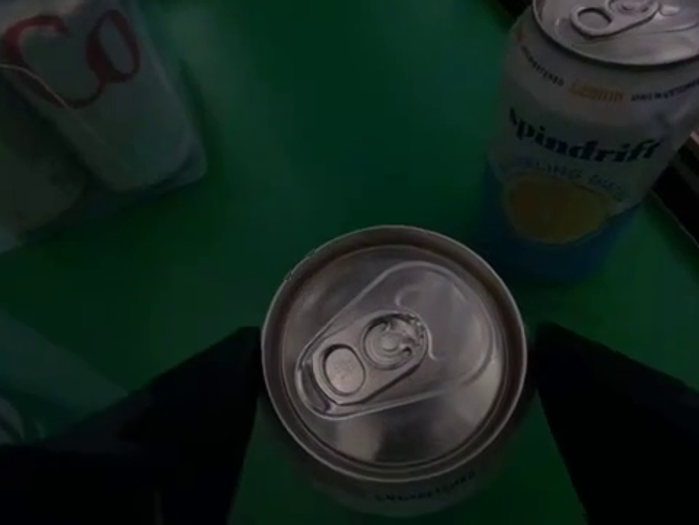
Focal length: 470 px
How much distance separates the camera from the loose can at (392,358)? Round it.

I'd estimate 11 centimeters.

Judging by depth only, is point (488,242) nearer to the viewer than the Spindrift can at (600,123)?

no

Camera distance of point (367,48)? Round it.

The depth is 32 centimeters.

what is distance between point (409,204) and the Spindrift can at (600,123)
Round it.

13 centimeters or so.

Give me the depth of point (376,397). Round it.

About 10 centimeters from the camera.

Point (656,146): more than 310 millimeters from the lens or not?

no

